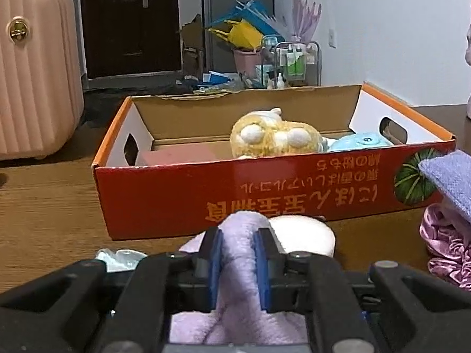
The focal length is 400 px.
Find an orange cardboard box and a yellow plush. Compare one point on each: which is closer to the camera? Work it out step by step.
Orange cardboard box: pixel (166, 171), depth: about 30.8 cm
Yellow plush: pixel (260, 133), depth: about 42.9 cm
Depths: 30.8 < 42.9
Answer: orange cardboard box
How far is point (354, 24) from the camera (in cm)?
165.0
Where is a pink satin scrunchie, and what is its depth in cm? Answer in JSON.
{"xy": [463, 257], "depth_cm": 24.1}
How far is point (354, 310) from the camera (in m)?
0.073
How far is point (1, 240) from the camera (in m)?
0.321
